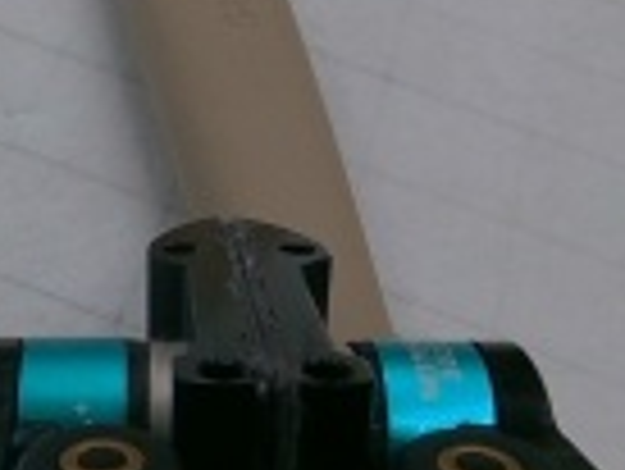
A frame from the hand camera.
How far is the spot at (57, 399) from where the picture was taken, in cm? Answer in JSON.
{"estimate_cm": 7.6}

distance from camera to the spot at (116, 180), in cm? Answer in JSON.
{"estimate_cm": 13.6}

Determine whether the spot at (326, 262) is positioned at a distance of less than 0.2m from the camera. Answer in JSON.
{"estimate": true}

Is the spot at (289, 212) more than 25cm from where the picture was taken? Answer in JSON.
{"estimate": false}

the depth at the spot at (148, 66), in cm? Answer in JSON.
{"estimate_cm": 13.2}

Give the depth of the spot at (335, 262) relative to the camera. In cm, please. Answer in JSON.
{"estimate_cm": 10.5}

